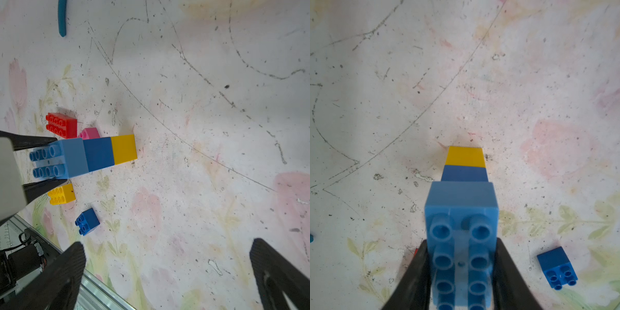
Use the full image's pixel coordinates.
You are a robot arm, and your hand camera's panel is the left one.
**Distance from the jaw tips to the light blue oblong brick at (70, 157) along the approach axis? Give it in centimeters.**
7

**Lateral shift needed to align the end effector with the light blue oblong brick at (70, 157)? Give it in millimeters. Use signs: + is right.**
-85

